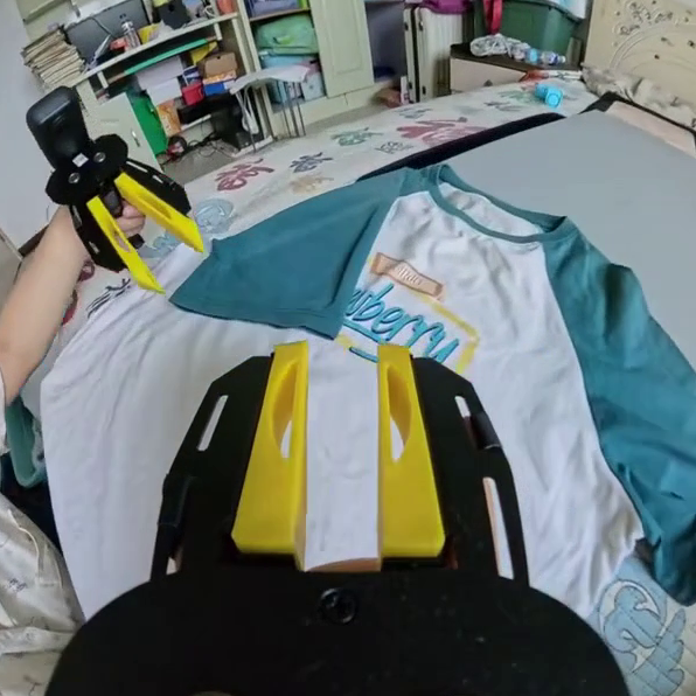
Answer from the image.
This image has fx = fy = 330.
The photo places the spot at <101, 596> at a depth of 21.6 centimeters.
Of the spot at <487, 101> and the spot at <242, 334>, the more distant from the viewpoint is the spot at <487, 101>.
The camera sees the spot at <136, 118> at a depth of 169.8 centimeters.
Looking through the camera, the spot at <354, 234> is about 46.0 centimeters away.
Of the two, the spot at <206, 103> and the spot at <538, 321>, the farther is the spot at <206, 103>.
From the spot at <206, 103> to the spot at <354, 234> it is 276.3 centimeters.
